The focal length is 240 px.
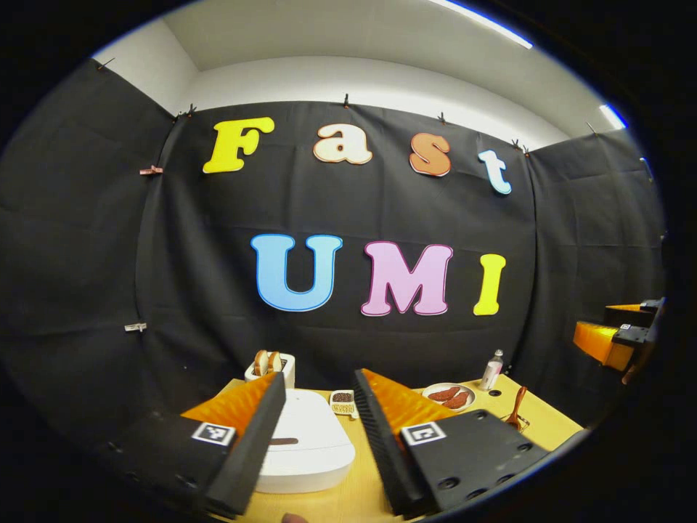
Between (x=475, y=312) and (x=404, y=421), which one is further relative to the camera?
(x=475, y=312)

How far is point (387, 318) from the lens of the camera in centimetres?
82.9

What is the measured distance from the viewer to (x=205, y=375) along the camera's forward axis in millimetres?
708

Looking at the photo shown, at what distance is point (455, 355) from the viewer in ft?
2.812

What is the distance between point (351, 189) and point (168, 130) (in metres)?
0.999

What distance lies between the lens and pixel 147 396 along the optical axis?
20.75 inches

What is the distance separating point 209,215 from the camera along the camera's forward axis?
2.464ft

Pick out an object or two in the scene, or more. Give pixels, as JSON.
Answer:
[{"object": "pale wooden counter", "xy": [358, 494]}]

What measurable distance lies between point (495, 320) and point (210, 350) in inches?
48.97

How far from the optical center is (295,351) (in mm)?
782

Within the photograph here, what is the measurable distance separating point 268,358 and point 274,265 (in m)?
0.363

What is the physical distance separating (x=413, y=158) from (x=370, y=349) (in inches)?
34.47

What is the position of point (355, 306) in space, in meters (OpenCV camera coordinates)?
(0.027, 0.184, 0.817)

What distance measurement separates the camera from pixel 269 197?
31.07 inches

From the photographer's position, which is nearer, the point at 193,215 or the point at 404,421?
the point at 404,421

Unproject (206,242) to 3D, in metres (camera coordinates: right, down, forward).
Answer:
(-0.524, -0.083, 0.746)

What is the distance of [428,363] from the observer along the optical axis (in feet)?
2.750

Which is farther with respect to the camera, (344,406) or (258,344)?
(258,344)
